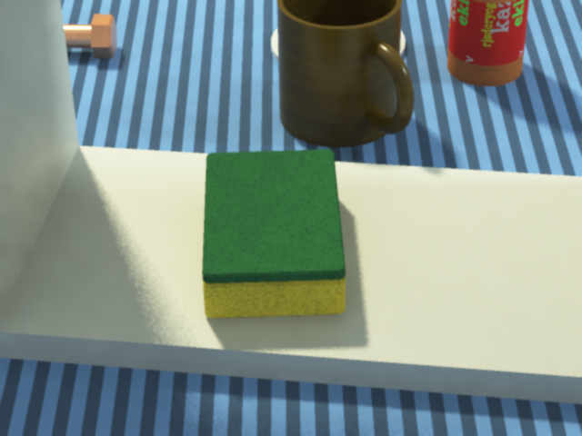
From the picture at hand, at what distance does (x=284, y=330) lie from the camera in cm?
65.7

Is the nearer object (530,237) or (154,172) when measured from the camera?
(530,237)

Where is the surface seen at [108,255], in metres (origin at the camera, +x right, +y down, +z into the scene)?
(-0.094, 0.019, 0.705)

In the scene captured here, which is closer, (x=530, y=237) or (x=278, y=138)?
(x=530, y=237)

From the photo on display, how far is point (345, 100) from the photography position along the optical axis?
79.3 cm

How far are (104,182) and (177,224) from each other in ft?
0.195

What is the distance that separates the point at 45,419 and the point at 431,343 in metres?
0.184

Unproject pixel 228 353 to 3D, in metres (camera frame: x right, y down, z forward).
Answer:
(-0.030, 0.064, 0.648)

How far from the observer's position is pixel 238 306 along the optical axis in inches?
25.90

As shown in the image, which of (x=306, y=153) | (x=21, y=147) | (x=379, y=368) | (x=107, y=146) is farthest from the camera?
(x=107, y=146)

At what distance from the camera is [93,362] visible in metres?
0.663

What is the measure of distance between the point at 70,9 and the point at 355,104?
0.264 metres

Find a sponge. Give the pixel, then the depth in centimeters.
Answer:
(272, 234), 67.0 centimeters

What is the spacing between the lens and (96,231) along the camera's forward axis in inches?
28.44

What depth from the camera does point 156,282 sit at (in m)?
0.687

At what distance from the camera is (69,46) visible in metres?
0.899

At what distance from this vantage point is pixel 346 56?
0.776 meters

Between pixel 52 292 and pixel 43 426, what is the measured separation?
0.258ft
